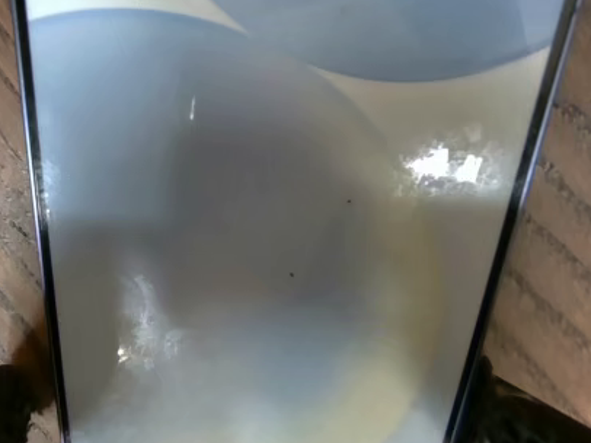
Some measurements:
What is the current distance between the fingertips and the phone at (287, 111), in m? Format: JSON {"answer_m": 0.057}
